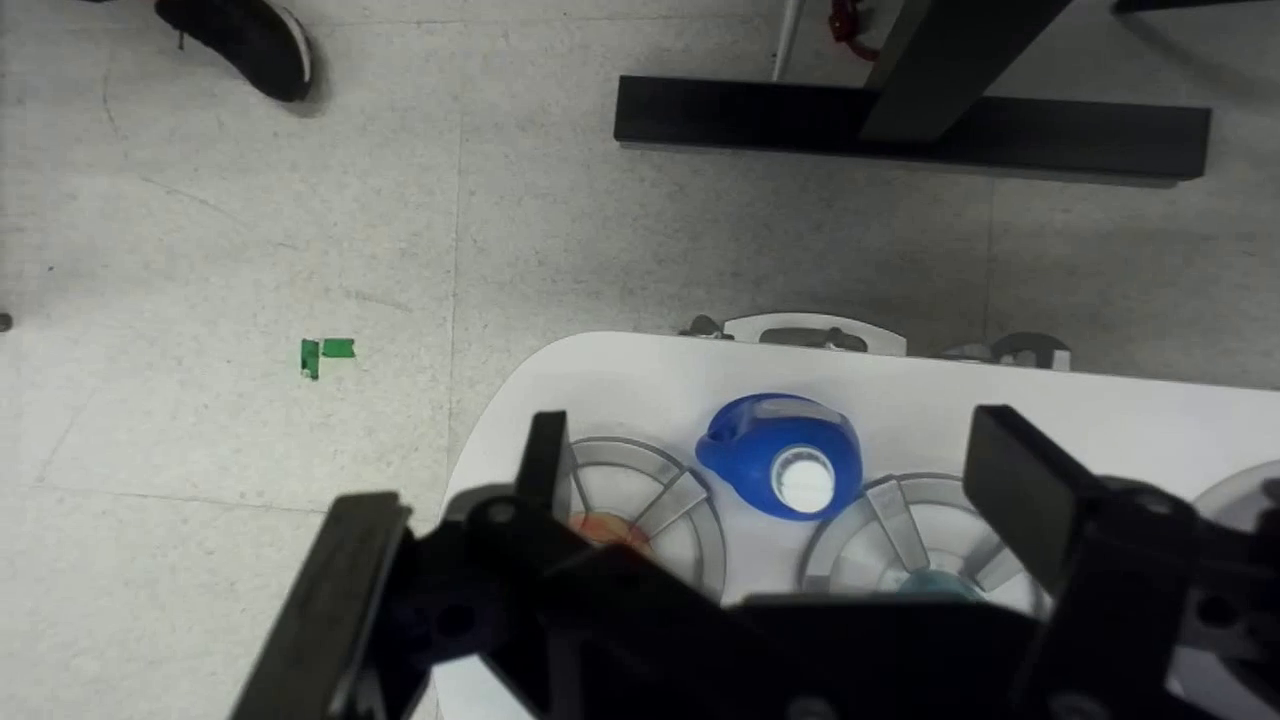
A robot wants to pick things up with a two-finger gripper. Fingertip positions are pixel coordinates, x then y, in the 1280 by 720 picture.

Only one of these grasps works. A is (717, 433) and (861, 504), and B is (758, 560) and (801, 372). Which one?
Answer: B

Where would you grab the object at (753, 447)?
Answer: [[775, 546], [801, 391]]

